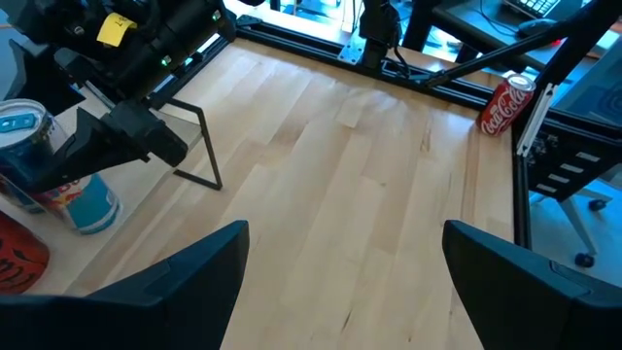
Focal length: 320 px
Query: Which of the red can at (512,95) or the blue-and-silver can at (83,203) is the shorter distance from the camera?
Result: the blue-and-silver can
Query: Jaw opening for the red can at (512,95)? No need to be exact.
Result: 6 cm
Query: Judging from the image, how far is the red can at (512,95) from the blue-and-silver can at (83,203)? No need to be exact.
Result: 70 cm
